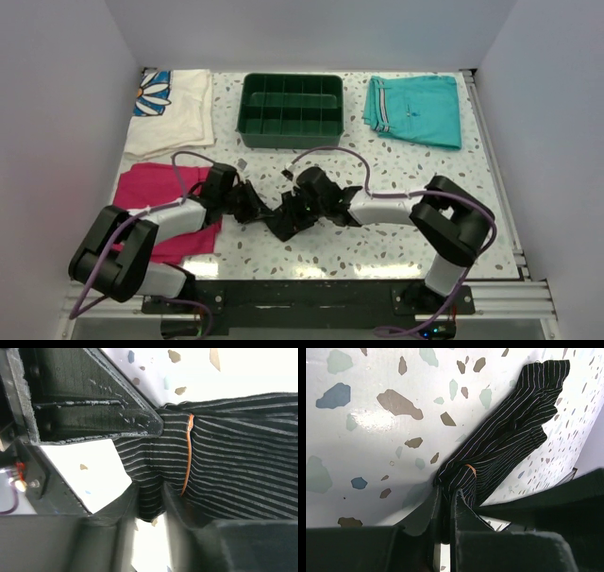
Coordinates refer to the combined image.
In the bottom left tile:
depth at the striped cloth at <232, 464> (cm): 11.9
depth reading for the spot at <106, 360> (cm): 10.1
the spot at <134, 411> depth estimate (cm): 12.1
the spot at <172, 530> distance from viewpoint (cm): 9.2
